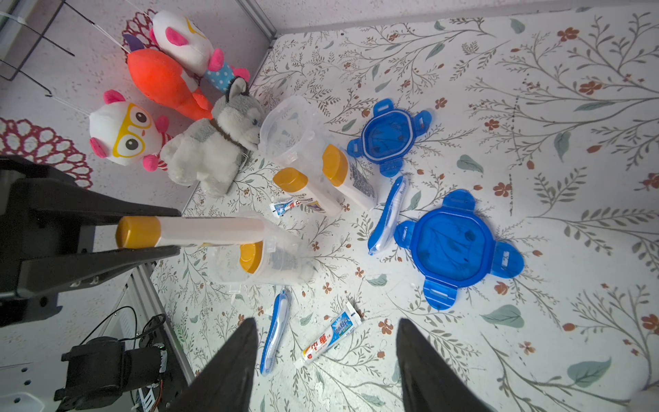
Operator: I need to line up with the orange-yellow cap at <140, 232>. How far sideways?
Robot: Left 14.0 cm.
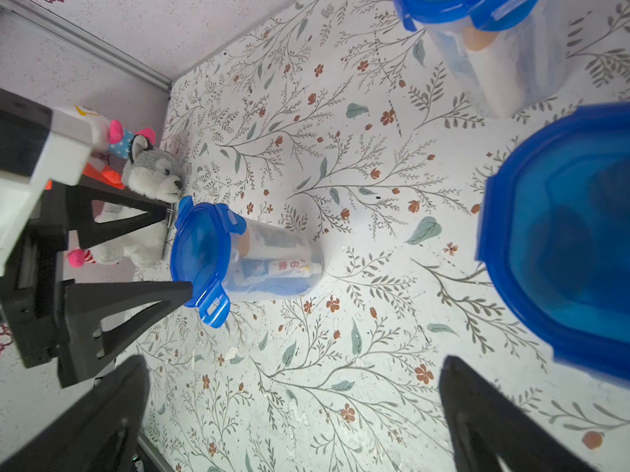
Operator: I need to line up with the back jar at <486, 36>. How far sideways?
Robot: Right 10.7 cm.
